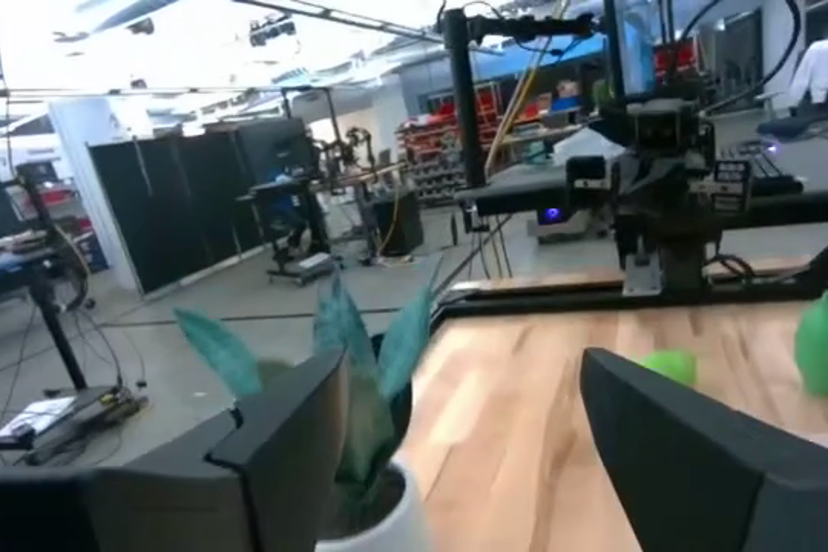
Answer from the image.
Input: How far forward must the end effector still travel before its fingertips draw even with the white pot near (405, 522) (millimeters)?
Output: 161 millimeters
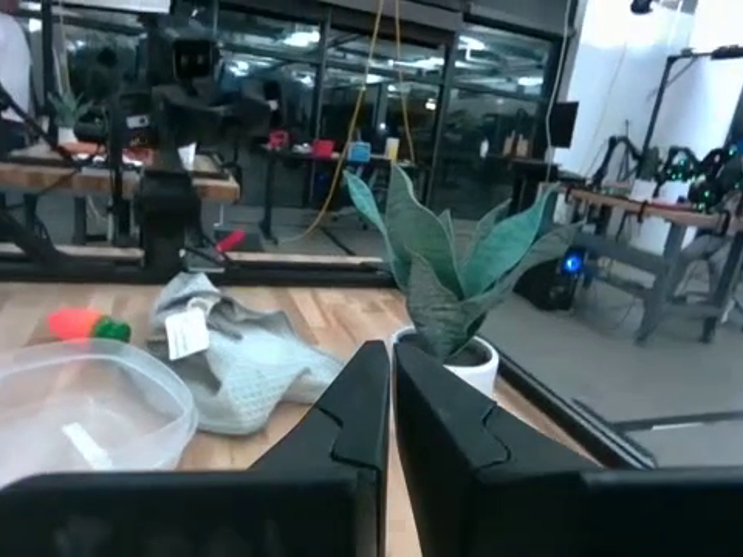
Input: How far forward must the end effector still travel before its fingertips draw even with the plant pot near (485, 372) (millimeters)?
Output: 271 millimeters
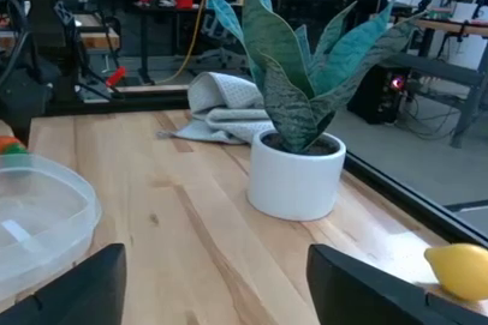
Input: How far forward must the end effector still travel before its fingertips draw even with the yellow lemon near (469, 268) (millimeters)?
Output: 179 millimeters
